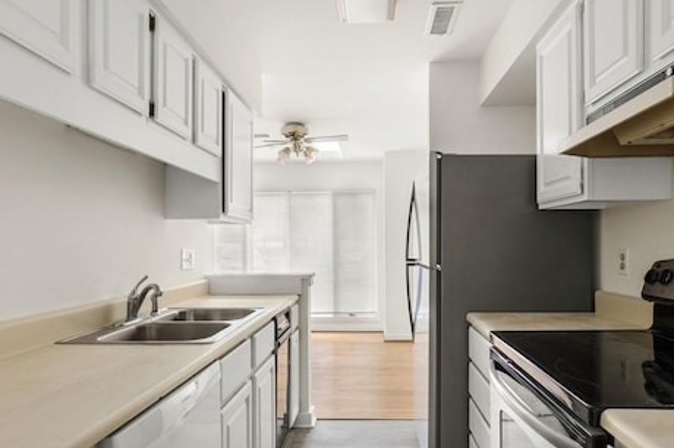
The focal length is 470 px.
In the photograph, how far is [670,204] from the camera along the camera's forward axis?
66.7 inches

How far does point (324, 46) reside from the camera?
3007 millimetres

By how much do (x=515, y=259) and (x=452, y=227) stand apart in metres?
0.35

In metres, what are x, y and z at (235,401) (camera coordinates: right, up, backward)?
(-0.39, -0.69, -1.80)

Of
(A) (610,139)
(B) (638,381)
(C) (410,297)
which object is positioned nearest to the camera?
(B) (638,381)

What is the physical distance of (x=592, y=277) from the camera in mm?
2249

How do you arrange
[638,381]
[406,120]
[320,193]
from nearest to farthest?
1. [638,381]
2. [406,120]
3. [320,193]

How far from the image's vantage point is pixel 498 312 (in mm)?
2310

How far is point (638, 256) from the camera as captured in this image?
1899 millimetres

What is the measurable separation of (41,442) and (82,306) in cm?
114

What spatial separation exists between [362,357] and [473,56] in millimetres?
3463

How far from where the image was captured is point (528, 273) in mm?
2303

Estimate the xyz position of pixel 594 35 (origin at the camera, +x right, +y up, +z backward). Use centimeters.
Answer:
(90, 66, -163)

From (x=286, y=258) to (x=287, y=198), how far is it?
0.88 metres

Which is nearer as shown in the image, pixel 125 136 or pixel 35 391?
pixel 35 391

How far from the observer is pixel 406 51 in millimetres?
3054

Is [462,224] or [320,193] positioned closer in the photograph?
[462,224]

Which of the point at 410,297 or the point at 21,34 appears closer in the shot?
the point at 21,34

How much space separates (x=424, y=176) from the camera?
109 inches

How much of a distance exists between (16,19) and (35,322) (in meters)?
0.92

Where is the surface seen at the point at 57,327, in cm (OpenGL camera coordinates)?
(-96, -36, -166)

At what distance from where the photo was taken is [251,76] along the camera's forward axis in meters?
3.17

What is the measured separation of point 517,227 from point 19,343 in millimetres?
2093
